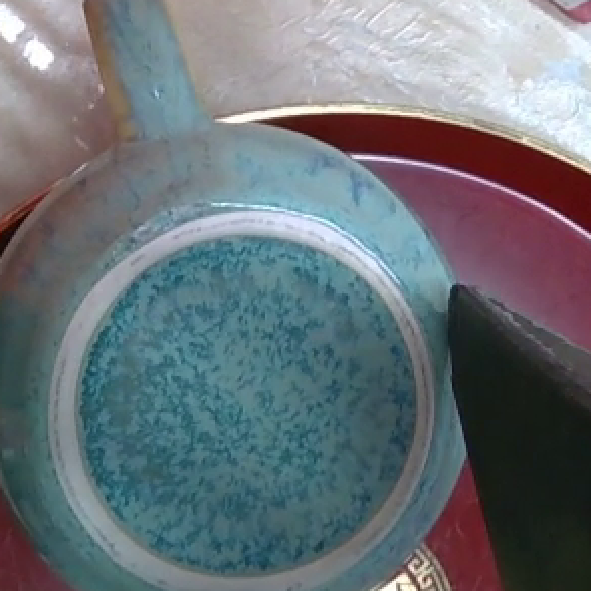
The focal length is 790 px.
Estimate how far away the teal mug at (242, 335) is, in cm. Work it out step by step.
True size ~ 8.7 cm
Edges: (5, 255), (456, 408)
Size in the image = sqrt((456 - 5)**2 + (408 - 255)**2) = 476 px
Distance = focal length * true size / size in the image = 790 * 8.7 / 476 = 14.4 cm
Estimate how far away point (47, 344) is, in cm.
13.2
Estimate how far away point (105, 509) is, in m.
0.132
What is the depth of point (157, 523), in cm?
13.3
